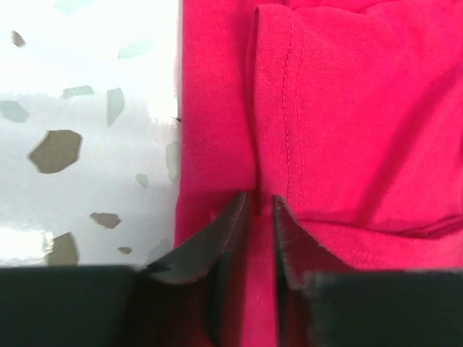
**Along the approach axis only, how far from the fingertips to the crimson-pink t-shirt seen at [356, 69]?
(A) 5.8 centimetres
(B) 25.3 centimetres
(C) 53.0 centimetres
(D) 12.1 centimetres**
(A) 5.8 centimetres

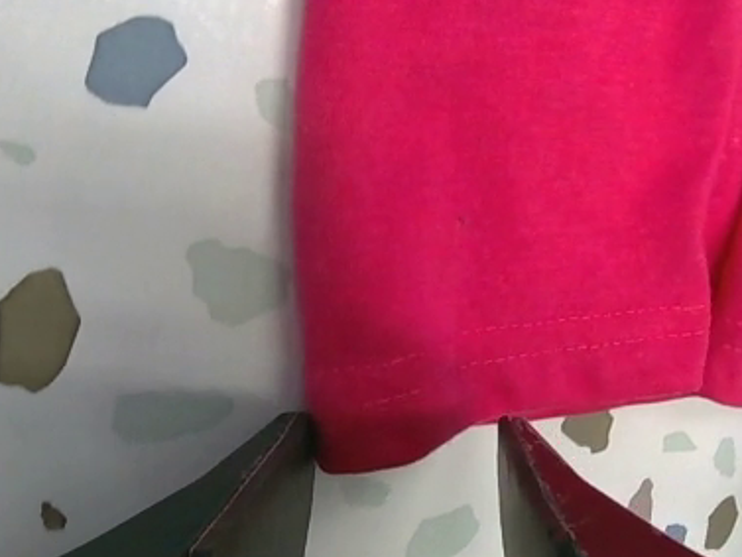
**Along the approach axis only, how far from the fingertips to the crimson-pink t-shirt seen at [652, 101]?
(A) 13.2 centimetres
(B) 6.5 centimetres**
(B) 6.5 centimetres

